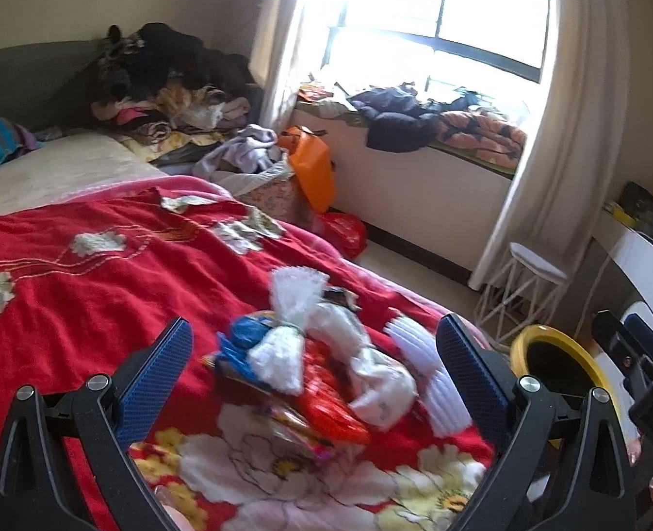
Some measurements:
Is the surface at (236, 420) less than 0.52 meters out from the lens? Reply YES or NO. YES
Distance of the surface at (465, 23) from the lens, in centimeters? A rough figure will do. 148
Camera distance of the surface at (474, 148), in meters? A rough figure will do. 1.28
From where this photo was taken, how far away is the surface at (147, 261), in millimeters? 386
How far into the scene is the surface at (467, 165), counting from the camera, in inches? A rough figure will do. 53
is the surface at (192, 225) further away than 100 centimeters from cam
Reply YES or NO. NO
